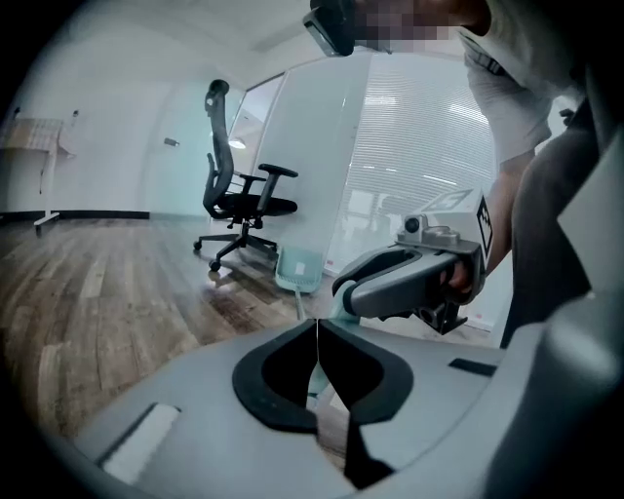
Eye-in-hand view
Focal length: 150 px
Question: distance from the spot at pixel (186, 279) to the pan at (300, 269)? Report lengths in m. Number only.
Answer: 0.583

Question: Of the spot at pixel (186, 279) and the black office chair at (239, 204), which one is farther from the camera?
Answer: black office chair at (239, 204)

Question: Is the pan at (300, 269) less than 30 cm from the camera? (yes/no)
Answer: No.

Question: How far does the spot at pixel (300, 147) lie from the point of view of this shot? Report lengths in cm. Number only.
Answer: 121.5

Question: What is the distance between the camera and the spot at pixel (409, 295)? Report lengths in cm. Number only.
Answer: 10.0

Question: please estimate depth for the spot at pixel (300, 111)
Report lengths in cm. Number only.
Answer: 119.6

